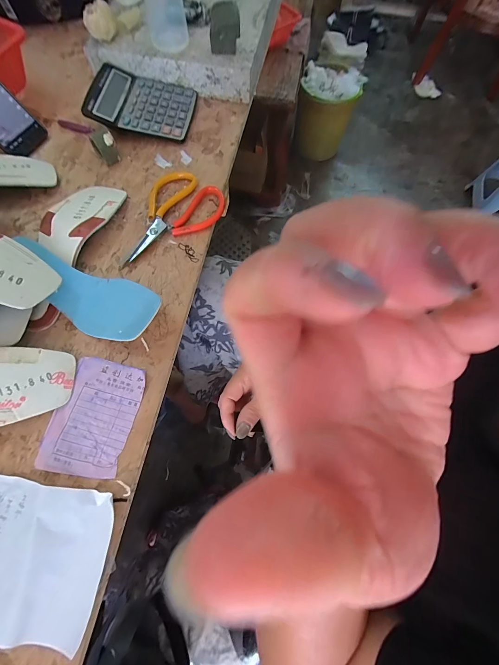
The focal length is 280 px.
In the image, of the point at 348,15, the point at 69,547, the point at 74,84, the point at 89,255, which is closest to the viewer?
the point at 69,547

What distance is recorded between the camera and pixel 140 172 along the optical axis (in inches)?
18.56

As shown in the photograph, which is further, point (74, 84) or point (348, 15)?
point (348, 15)

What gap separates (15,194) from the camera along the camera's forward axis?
44.2 cm

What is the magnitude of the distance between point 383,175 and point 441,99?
2.506 ft

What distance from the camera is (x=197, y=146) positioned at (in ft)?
1.611

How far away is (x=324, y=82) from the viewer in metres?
1.197

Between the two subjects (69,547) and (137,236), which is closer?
(69,547)

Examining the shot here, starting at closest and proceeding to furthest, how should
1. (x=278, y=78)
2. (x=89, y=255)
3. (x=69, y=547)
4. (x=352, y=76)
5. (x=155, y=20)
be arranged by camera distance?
(x=69, y=547) → (x=89, y=255) → (x=155, y=20) → (x=278, y=78) → (x=352, y=76)

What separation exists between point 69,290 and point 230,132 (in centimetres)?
38.5

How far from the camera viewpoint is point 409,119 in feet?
5.182

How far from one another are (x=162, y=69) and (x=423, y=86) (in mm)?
1820

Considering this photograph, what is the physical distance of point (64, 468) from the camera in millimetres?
317

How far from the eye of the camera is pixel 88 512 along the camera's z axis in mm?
302

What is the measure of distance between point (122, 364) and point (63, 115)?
49.3 cm

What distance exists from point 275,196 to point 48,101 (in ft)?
3.029

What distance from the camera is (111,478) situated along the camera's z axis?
316 mm

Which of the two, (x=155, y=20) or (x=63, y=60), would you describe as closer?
(x=155, y=20)

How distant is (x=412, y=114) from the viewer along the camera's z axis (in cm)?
159.1

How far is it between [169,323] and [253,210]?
1.083m

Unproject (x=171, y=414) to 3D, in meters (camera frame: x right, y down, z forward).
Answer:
(-0.276, 0.291, 1.003)

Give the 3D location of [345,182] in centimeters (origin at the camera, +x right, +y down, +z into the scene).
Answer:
(46.7, -73.0, 138.6)

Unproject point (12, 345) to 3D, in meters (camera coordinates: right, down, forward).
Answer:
(-0.281, 0.016, 0.337)
